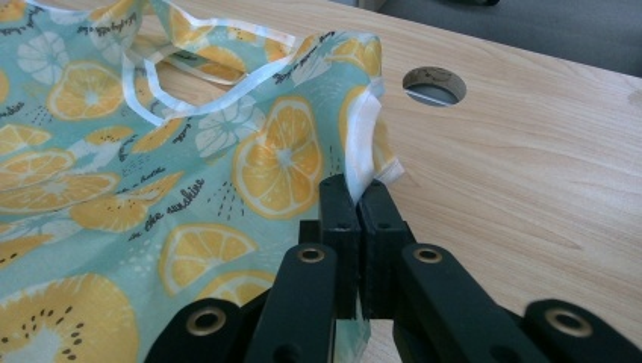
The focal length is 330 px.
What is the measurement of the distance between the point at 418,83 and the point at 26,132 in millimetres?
290

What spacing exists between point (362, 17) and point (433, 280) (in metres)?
0.315

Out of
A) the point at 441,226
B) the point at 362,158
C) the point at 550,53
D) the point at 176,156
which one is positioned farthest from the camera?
the point at 550,53

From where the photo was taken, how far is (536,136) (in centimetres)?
22.4

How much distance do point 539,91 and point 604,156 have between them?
0.222ft

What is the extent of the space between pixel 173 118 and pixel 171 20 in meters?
0.084

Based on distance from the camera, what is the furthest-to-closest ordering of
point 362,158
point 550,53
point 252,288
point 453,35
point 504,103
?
point 550,53
point 453,35
point 504,103
point 252,288
point 362,158

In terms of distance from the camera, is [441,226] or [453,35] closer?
[441,226]

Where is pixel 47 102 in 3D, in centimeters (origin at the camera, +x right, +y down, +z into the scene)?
(-20.3, -5.9, 24.3)

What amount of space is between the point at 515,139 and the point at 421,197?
0.086 metres

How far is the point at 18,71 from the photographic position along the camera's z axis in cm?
24.5

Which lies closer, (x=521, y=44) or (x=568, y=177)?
(x=568, y=177)

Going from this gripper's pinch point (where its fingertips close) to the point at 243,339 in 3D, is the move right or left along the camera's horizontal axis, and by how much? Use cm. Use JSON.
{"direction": "left", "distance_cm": 2.2}

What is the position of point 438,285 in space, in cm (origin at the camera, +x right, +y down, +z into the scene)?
(2.2, 1.9, 6.1)

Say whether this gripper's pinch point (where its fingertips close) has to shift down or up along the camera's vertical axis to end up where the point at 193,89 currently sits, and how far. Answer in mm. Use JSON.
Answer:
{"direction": "up", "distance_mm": 79}

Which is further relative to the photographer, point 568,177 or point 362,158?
point 568,177

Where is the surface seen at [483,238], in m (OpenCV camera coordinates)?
(0.090, 0.031, 0.180)

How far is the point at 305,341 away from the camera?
4.9cm

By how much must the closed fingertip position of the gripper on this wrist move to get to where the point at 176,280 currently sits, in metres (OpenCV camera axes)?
(-0.079, 0.042, 0.048)

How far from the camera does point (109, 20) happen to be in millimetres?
242

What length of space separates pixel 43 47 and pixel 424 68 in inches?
11.71

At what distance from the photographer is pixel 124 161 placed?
214 mm

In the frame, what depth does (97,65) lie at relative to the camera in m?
0.251

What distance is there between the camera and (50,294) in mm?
141

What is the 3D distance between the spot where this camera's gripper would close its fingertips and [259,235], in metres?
0.080

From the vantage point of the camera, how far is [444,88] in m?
0.259

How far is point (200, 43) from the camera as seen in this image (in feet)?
0.833
